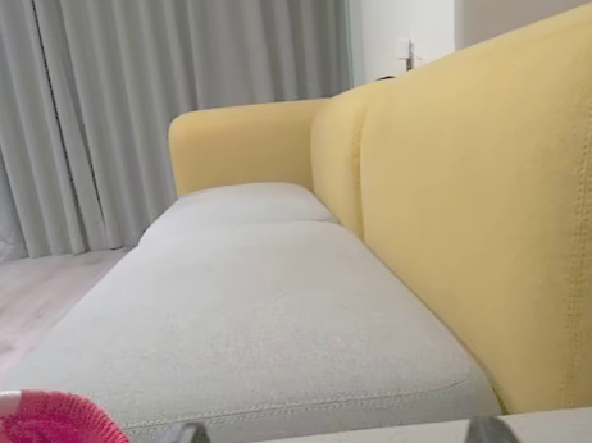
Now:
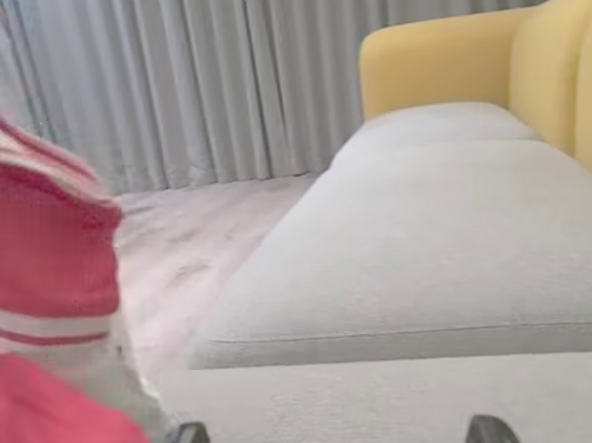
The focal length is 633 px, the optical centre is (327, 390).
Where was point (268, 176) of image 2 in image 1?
[83, 249]
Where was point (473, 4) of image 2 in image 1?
[275, 90]
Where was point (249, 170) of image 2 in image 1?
[62, 244]
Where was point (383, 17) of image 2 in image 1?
[191, 99]
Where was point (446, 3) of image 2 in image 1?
[250, 88]
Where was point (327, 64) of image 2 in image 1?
[139, 141]
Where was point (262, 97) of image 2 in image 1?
[72, 172]
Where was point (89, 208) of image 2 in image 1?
moved
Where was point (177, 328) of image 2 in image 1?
out of view
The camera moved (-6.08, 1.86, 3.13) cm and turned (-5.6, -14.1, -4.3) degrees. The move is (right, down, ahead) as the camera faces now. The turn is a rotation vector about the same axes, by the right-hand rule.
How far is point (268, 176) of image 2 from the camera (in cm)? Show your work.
Match in image 1: (83, 249)
Lens distortion: small
With the camera's turn undone = (83, 249) rotated by (5.6, 14.1, 4.3) degrees = (258, 181)
Parallax in x = 258 - 268 = -10 px
Pixels from centre = 258 - 327 = -69 px
Depth = (focal length · move right - pixels from centre · move ahead) / parallax = (633 · (-6.08) - (-69) · 3.13) / (-10) = (-3848.64 - (-215.97)) / (-10) = -3632.67 / (-10) = 363.3 cm
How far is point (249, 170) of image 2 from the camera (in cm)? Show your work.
Match in image 1: (62, 244)
Lens distortion: small
With the camera's turn undone = (62, 244) rotated by (5.6, 14.1, 4.3) degrees = (240, 176)
Parallax in x = 240 - 249 = -9 px, too small to triangulate
Depth ≈ 370.7 cm
